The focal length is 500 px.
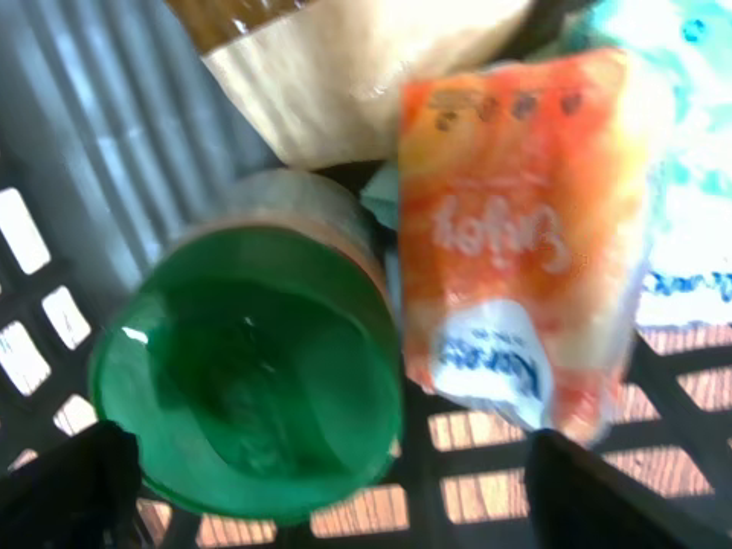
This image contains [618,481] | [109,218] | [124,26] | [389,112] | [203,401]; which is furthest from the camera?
[109,218]

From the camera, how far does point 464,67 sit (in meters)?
0.12

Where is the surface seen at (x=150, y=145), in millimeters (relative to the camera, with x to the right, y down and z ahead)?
(-72, -43, 160)

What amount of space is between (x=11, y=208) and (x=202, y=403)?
10.0cm

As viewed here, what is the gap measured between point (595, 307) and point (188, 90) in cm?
13.2

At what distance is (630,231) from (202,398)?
0.283 ft

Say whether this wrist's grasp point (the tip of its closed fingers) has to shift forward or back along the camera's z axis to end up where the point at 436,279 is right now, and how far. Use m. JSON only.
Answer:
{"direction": "forward", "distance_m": 0.017}

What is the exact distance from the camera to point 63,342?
15.5cm

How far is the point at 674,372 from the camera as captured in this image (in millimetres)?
153

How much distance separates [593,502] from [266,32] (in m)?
0.12

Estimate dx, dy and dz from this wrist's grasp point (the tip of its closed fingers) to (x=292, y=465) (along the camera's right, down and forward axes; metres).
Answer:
(-0.008, 0.007, 0.011)

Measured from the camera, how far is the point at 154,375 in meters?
0.10

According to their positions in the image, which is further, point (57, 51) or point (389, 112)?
point (57, 51)

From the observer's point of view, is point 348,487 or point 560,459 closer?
point 560,459

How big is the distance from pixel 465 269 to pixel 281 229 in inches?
1.59

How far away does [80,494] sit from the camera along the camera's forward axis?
0.248 feet

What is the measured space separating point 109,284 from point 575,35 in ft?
0.54

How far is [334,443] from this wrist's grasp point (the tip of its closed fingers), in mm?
9

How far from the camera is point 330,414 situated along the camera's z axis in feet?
0.33

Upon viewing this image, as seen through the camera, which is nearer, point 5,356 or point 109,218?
point 5,356

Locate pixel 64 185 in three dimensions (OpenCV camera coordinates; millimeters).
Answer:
(-102, -30, 159)

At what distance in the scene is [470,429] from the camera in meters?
0.15

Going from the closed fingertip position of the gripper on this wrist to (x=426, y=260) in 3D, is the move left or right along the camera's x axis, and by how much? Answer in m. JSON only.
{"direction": "right", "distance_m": 0.022}

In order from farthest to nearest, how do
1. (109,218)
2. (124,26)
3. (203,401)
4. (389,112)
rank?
(109,218)
(124,26)
(389,112)
(203,401)

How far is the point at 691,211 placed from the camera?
11.4 cm

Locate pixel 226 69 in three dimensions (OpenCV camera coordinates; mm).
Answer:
(-39, -57, 135)

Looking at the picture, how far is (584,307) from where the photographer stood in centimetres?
9.4
